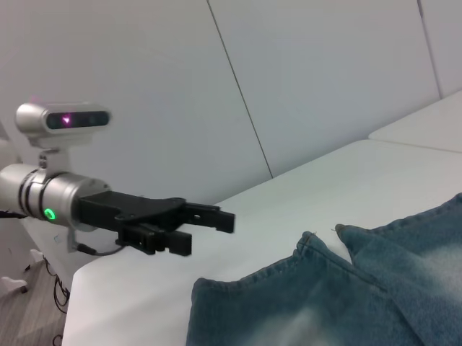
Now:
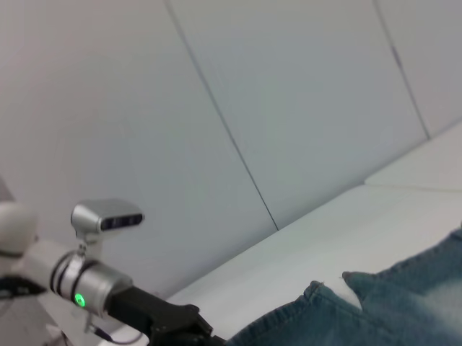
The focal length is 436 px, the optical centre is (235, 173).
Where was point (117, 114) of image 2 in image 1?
[112, 35]
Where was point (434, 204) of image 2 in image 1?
[441, 164]
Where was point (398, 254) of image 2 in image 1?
[397, 212]
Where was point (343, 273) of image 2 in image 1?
[337, 226]
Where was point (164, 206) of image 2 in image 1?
[156, 141]
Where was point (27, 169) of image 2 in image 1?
[12, 85]
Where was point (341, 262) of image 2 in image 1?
[335, 215]
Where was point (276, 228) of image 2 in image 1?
[271, 176]
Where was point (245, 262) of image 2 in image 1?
[235, 207]
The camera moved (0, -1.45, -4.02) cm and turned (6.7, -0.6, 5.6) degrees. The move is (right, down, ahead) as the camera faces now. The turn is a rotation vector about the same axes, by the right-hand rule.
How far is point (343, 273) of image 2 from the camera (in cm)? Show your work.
In image 1: (337, 226)
Lens distortion: small
With the camera's turn undone = (337, 226) rotated by (-6.7, 0.6, -5.6) degrees = (351, 268)
Parallax in x = 351 - 343 = 8 px, too small to triangulate
Depth by eye: about 55.0 cm
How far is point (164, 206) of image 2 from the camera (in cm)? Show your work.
In image 1: (156, 141)
Lens distortion: small
With the camera's turn undone = (156, 141) rotated by (-6.7, 0.6, -5.6) degrees = (161, 200)
Parallax in y = 200 - 206 = -6 px, too small to triangulate
Depth by eye: about 83.9 cm
